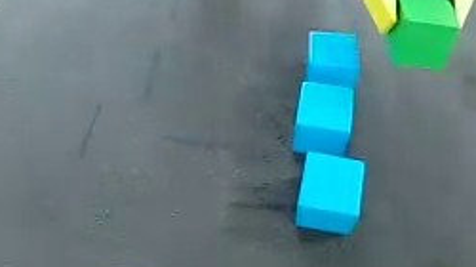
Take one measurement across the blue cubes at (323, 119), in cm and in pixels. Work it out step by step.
Actual span: about 3.1 cm
Edge pixels: (296, 119), (353, 119)
Span in pixels = 353 - 296 = 57 px
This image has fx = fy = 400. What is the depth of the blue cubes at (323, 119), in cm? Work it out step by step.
Distance = focal length * actual span / span in pixels = 400 * 3.1 / 57 = 21.8 cm
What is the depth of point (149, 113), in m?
0.245
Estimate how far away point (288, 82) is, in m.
0.265
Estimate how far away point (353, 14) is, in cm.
30.6
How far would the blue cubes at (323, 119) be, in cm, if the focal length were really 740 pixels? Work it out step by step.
Distance = focal length * actual span / span in pixels = 740 * 3.1 / 57 = 40.2 cm
